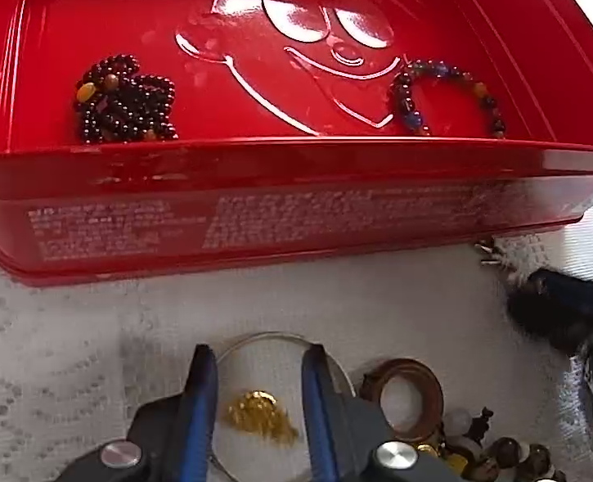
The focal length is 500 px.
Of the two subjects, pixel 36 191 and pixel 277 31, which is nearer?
pixel 36 191

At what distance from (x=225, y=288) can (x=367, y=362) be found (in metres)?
0.053

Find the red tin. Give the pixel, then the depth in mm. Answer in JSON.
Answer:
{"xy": [274, 202], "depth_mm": 124}

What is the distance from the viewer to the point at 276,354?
153 millimetres

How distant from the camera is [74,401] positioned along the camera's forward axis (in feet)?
0.418

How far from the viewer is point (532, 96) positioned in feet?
0.797

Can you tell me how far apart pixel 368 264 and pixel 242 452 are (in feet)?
0.257

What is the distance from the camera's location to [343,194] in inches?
5.09

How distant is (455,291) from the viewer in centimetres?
18.6

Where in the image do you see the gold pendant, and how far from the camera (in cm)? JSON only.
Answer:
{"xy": [258, 412], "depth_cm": 14.3}

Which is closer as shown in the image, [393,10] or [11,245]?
[11,245]

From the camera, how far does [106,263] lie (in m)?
0.133

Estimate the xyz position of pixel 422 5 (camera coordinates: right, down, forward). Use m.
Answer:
(0.077, -0.139, 0.270)

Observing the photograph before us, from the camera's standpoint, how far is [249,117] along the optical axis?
0.624ft

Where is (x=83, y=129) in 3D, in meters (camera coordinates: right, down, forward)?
(-0.071, -0.038, 0.156)

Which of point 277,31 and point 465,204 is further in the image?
point 277,31

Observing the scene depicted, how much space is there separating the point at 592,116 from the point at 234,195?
0.189 meters

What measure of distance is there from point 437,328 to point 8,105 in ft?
0.576

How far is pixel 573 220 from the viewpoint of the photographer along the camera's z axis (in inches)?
8.38
